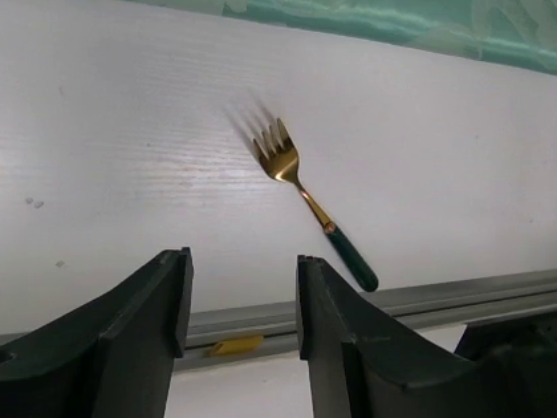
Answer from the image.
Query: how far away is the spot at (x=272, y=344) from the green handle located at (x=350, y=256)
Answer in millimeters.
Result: 91 mm
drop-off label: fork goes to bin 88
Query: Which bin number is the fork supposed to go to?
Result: The fork goes to bin 88.
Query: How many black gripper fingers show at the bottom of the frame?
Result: Two black gripper fingers are visible.
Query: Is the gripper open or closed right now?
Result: The gripper is open, with a clear gap between its two fingers.
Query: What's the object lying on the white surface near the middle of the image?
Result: It's a gold fork with a dark green handle.
